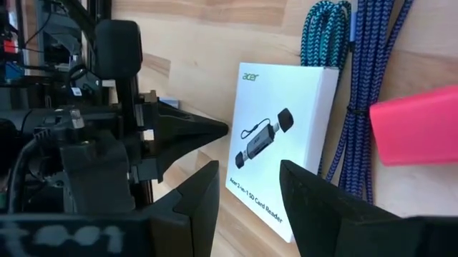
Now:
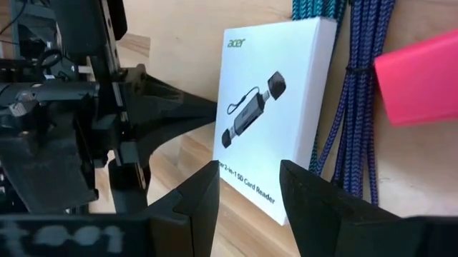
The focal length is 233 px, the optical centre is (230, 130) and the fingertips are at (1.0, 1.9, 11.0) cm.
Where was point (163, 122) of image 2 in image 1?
[177, 140]
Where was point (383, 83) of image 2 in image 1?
[377, 127]
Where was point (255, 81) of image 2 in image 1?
[267, 114]
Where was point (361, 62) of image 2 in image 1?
[359, 104]
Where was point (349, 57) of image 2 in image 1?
[350, 99]
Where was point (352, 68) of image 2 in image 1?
[352, 108]
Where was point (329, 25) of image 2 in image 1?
[332, 72]
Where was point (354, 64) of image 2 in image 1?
[353, 106]
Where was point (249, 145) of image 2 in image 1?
[260, 170]
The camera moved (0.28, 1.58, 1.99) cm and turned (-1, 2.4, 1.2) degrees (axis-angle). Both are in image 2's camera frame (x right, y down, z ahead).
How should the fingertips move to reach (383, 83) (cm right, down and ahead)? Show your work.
In image 1: (377, 127)
Lens distortion: small
Without the rotation = (377, 127) rotated by (1, -2.4, -1.2) degrees = (364, 120)
Parallax in y = 120 − 83 = 37 px
Pixels from centre = 120 − 130 = -10 px
Depth = (focal length × move down − pixels from centre × move ahead) ÷ parallax = (233 × 1.58 − (-10) × 1.99) ÷ 37 = (368.14 − (-19.9)) ÷ 37 = 388.04 ÷ 37 = 10.5 cm
Right of the camera = (x − centre x) × depth ÷ focal length = (383 − 230) × 10.5 ÷ 233 = 6.9 cm
Down from the camera = (y − centre y) × depth ÷ focal length = (83 − 130) × 10.5 ÷ 233 = -2.1 cm
Offset = (right, down, depth) − fingertips = (6.9, -2.1, 10.5) − (1.0, 1.9, 11.0) = (5.9, -4.0, -0.5) cm
Between the fingers? no
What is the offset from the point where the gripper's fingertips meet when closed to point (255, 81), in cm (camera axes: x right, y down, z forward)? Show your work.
In image 1: (267, 114)
Lens distortion: small
Without the rotation = (267, 114) rotated by (1, -2.4, -1.2) degrees = (257, 109)
Parallax in y = 109 − 81 = 28 px
Pixels from centre = 109 − 130 = -21 px
Depth = (focal length × move down − pixels from centre × move ahead) ÷ parallax = (233 × 1.58 − (-21) × 1.99) ÷ 28 = (368.14 − (-41.79)) ÷ 28 = 409.93 ÷ 28 = 14.6 cm
Right of the camera = (x − centre x) × depth ÷ focal length = (255 − 230) × 14.6 ÷ 233 = 1.6 cm
Down from the camera = (y − centre y) × depth ÷ focal length = (81 − 130) × 14.6 ÷ 233 = -3.1 cm
Offset = (right, down, depth) − fingertips = (1.6, -3.1, 14.6) − (1.0, 1.9, 11.0) = (0.6, -5.0, 3.6) cm
Between the fingers? no
